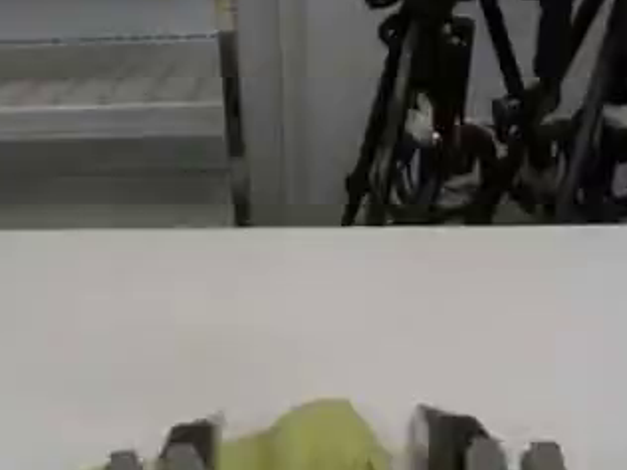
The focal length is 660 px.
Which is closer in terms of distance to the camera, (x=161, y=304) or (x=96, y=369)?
(x=96, y=369)

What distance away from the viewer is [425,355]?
0.852 feet

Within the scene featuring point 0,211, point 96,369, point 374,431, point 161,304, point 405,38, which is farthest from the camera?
point 0,211

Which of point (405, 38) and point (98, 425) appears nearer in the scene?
point (98, 425)

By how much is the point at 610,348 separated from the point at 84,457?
20.4cm

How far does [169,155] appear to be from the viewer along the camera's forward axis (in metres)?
1.172

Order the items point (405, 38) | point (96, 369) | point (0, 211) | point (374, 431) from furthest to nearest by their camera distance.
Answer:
point (0, 211)
point (405, 38)
point (96, 369)
point (374, 431)

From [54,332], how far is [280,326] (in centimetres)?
9.9

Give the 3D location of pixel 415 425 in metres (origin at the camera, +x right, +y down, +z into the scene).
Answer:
(0.036, 0.067, 0.225)

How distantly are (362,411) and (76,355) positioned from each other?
12.1 cm

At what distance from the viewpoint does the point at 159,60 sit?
38.69 inches

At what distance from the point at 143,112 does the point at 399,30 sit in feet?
1.070

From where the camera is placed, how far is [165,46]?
1.045 meters

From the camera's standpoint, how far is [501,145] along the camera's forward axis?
925 mm

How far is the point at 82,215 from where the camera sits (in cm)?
122.1

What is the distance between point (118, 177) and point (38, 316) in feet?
3.074

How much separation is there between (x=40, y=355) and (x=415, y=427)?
15.6 cm

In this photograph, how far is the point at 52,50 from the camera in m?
1.066

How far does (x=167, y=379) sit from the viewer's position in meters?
0.251

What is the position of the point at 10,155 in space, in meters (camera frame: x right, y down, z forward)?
(-0.545, -0.141, 1.192)

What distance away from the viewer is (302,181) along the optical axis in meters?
1.331

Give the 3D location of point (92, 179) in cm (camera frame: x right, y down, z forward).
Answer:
(-40.0, -9.8, 119.7)
